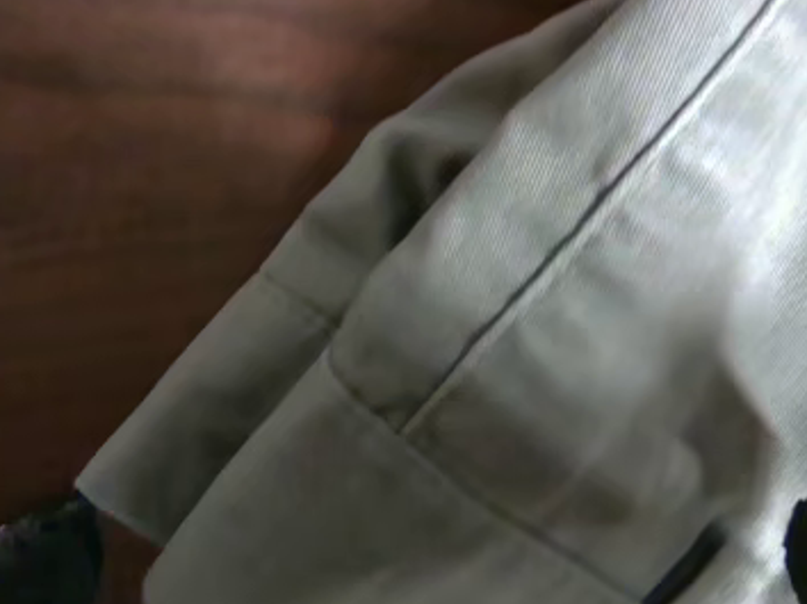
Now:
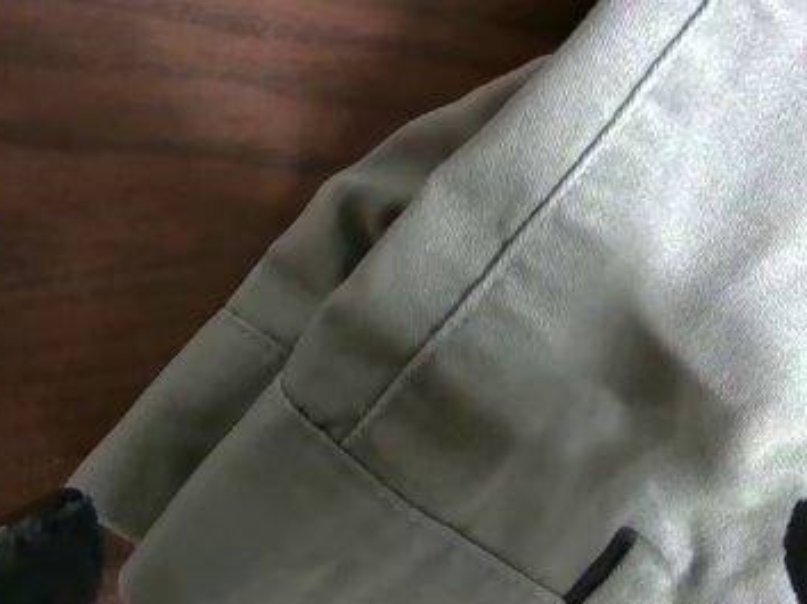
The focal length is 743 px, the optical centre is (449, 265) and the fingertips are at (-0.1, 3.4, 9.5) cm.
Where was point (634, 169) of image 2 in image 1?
[759, 103]
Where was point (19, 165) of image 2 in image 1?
[23, 106]
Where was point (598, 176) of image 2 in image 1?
[718, 109]
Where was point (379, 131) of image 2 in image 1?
[431, 71]
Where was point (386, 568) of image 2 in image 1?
[449, 574]
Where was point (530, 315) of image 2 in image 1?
[629, 279]
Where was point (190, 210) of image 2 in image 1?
[216, 161]
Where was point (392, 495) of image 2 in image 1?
[459, 490]
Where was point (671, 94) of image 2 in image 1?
out of view
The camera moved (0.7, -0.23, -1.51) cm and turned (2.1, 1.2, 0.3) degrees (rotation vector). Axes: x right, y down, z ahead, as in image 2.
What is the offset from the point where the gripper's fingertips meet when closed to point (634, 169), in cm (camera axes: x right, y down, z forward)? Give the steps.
In image 1: (759, 103)
Lens distortion: small
Without the rotation = (759, 103) rotated by (-2.1, -1.2, -0.3) degrees = (738, 131)
Parallax in x = 738 - 634 = 104 px
Pixels from centre = 738 - 449 = 289 px
Depth = (focal length · move right - pixels from centre · move ahead) / parallax = (743 · 0.7 - 289 · (-1.51)) / 104 = (520.1 - (-436.39)) / 104 = 956.49 / 104 = 9.2 cm
Right of the camera = (x - centre x) · depth / focal length = (634 - 449) · 9.2 / 743 = 2.3 cm
Down from the camera = (y - centre y) · depth / focal length = (169 - 265) · 9.2 / 743 = -1.2 cm
From the fingertips = (right, down, depth) - fingertips = (2.3, -1.2, 9.2) - (-0.1, 3.4, 9.5) = (2.4, -4.6, -0.3) cm
Would closing now pinch that exact spot? no
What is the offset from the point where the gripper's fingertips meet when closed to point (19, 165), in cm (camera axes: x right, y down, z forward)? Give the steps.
In image 1: (23, 106)
Lens distortion: small
Without the rotation = (23, 106) rotated by (-2.1, -1.2, -0.3) degrees = (4, 135)
Parallax in y = 135 - 165 = -30 px
Pixels from centre = 135 - 265 = -130 px
Depth = (focal length · move down - pixels from centre · move ahead) / parallax = (743 · (-0.23) - (-130) · (-1.51)) / (-30) = (-170.89 - 196.3) / (-30) = -367.19 / (-30) = 12.2 cm
Right of the camera = (x - centre x) · depth / focal length = (19 - 449) · 12.2 / 743 = -7.1 cm
Down from the camera = (y - centre y) · depth / focal length = (165 - 265) · 12.2 / 743 = -1.6 cm
From the fingertips = (right, down, depth) - fingertips = (-7.1, -1.6, 12.2) - (-0.1, 3.4, 9.5) = (-7.0, -5.0, 2.7) cm
Would closing now pinch that exact spot? no
